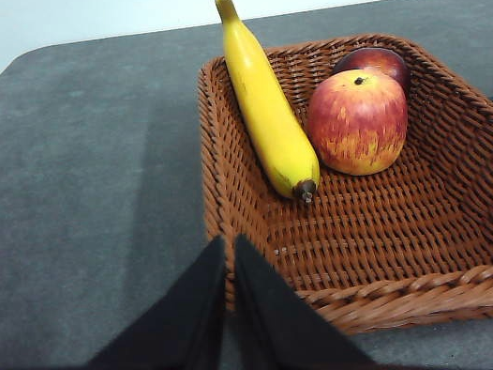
Which side should I shove the red apple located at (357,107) from, left or right, so it slides out of the frame across the more distant side edge? right
Moving leftward in the image from the red apple, is the gripper heading toward or away from the yellow banana? toward
Would the test x > width / 2 evaluate to true for the wicker basket located at (415,242)? yes
If the wicker basket located at (415,242) were dragged vertically to the bottom of the photo, would the bottom-right quarter contain it? yes
